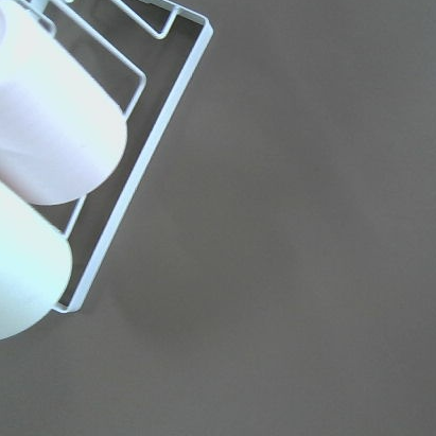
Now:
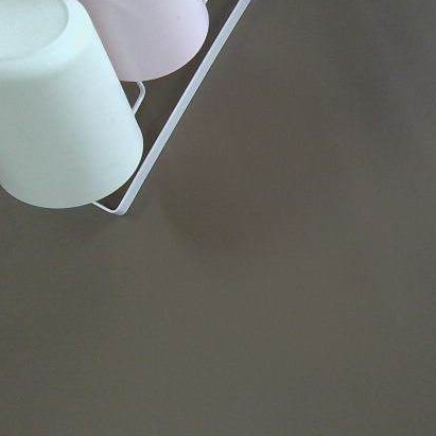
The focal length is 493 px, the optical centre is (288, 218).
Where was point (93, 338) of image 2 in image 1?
out of view
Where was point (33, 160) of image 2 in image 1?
out of view
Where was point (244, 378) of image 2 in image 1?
out of view
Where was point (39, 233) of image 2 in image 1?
out of view
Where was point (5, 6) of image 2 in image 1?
out of view
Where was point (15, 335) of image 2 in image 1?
out of view
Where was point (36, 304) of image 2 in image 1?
out of view
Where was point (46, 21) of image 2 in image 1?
out of view
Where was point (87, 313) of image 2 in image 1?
out of view
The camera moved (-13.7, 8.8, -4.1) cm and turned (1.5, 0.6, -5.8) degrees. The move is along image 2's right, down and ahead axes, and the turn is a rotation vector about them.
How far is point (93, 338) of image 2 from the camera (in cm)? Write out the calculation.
Same point in image 1: out of view, so can't triangulate
Depth by eye: about 39.5 cm
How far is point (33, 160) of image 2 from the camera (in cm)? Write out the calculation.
Same point in image 1: out of view, so can't triangulate
Depth by eye: about 26.8 cm
